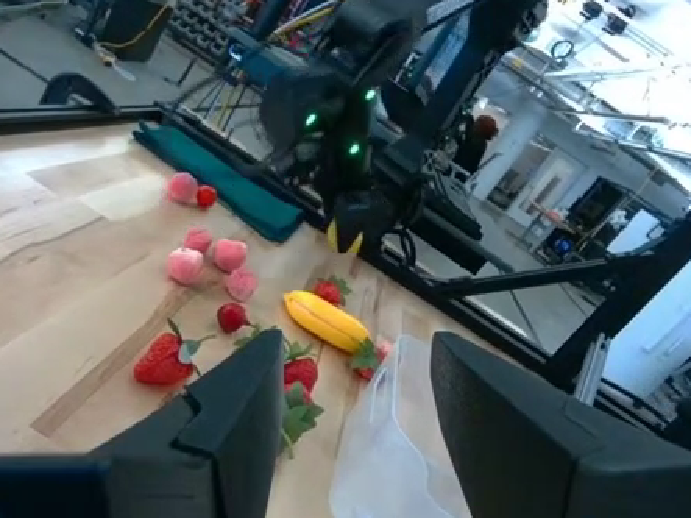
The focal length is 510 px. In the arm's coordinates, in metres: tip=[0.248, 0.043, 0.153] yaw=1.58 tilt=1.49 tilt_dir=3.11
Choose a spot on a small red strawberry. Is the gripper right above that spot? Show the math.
Small red strawberry: at (206, 197)
Going straight down, the gripper lands: below the image
Gap right in the image ~ -0.054 m
Gap up in the image ~ 0.369 m
Image right, in the arm's axes = (cos(yaw), sin(yaw)) = (cos(1.58), sin(1.58)) = (-0.009, 1.000)
Image up, in the arm's axes = (-sin(yaw), cos(yaw)) = (-1.000, -0.009)
Move = gap right * image right + gap up * image up = -0.054 * (-0.009, 1.000) + 0.369 * (-1.000, -0.009) = (-0.369, -0.057) m
Target = tip + move = (0.248, 0.043) + (-0.369, -0.057) = (-0.121, -0.014) m
Distance to move = sqrt((-0.369)**2 + (-0.057)**2) = 0.373 m
Lined up (within 0.02 m)? 0.373 >= 0.02, so no
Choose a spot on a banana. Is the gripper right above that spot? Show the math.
Banana: at (325, 320)
Going straight down, the gripper lands: below the image
Gap right in the image ~ 0.077 m
Gap up in the image ~ 0.260 m
Image right, in the arm's axes = (cos(yaw), sin(yaw)) = (cos(1.58), sin(1.58)) = (-0.009, 1.000)
Image up, in the arm's axes = (-sin(yaw), cos(yaw)) = (-1.000, -0.009)
Move = gap right * image right + gap up * image up = 0.077 * (-0.009, 1.000) + 0.260 * (-1.000, -0.009) = (-0.261, 0.075) m
Target = tip + move = (0.248, 0.043) + (-0.261, 0.075) = (-0.013, 0.118) m
Distance to move = sqrt((-0.261)**2 + 0.075**2) = 0.272 m
Lined up (within 0.02 m)? 0.272 >= 0.02, so no
